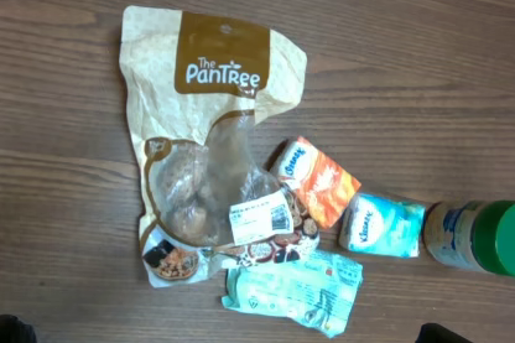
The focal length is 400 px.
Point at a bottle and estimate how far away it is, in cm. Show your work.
Location: (485, 235)
Edges: (489, 202), (489, 271)
Size in the image = 271 - 202 = 69 px
Real size ≈ 5.9 cm
Distance from the camera = focal length × real size / size in the image = 400 × 5.9 / 69 = 34.2 cm
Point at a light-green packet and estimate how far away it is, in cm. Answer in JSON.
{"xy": [301, 290], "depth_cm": 34.9}
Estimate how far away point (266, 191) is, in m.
0.305
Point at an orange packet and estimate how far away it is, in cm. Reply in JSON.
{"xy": [323, 186], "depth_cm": 35.1}
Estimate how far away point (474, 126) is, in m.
0.429
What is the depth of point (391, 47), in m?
0.404
